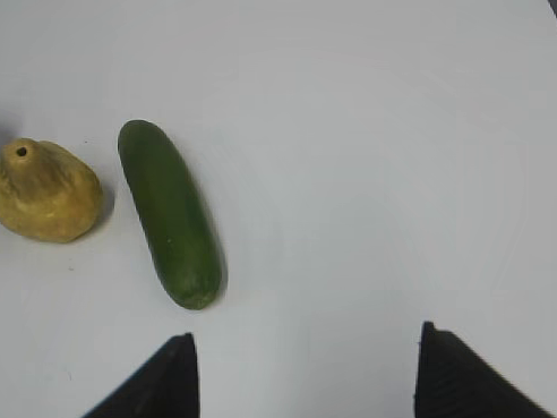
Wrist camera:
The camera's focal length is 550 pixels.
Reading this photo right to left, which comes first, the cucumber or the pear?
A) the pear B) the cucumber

B

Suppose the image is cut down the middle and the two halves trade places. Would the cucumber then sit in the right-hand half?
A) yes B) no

A

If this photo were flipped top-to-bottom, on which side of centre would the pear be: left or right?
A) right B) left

B

